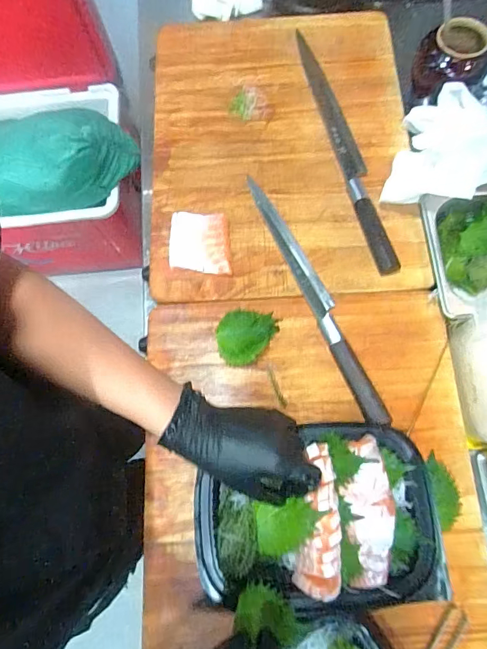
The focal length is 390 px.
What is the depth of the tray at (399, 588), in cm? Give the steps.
Edge pixels: (193, 521), (437, 521)
True span across the view ≈ 26.1 cm
Apparent span = 437 - 193 = 244 px
Distance = focal length · true span / apparent span = 390 · 26.1 / 244 = 41.7 cm
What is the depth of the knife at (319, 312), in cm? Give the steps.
Edge pixels: (253, 180), (379, 426)
True span across the view ≈ 35.5 cm
Apparent span = √((379 - 253)² + (426 - 180)²) = 276 px
Distance = focal length · true span / apparent span = 390 · 35.5 / 276 = 50.2 cm
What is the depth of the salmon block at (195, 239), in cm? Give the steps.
Edge pixels: (199, 213), (199, 272)
True span across the view ≈ 8.0 cm
Apparent span = 272 - 213 = 59 px
Distance = focal length · true span / apparent span = 390 · 8.0 / 59 = 52.9 cm
